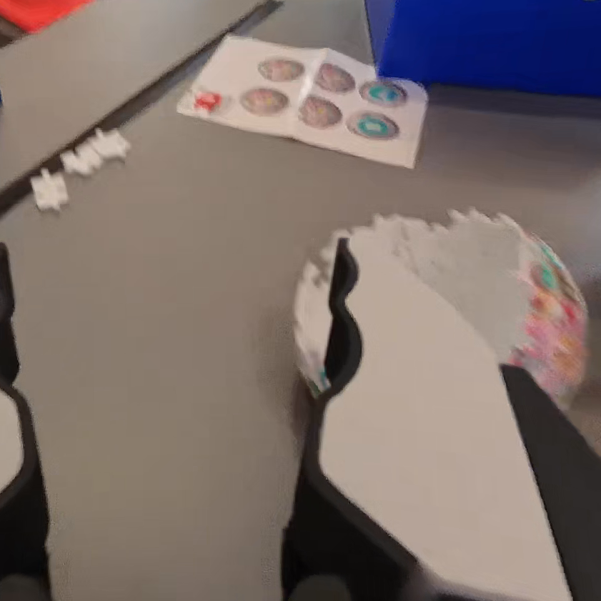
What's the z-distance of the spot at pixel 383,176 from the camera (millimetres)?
490 mm
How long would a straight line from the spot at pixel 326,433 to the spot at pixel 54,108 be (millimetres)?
494 mm
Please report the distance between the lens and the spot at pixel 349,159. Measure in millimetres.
497 mm
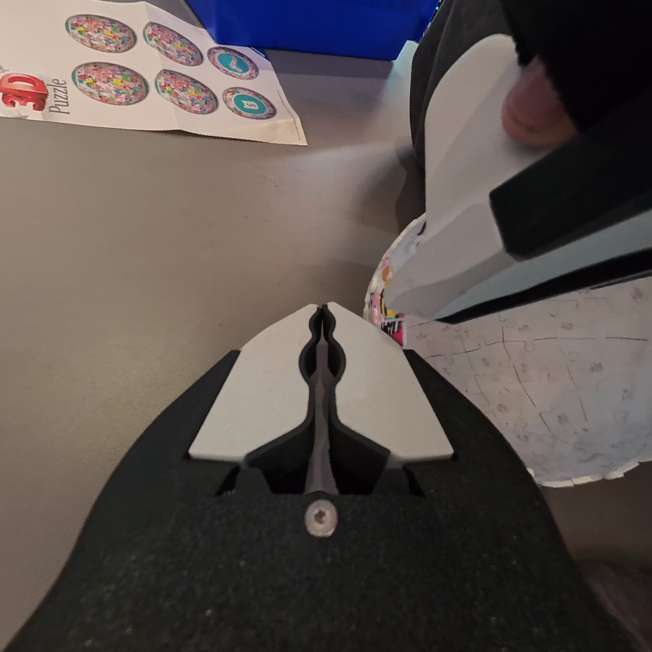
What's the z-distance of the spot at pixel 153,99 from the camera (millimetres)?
206 mm
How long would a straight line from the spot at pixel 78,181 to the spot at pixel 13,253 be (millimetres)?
56 mm
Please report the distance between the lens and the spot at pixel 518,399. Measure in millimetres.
131 mm
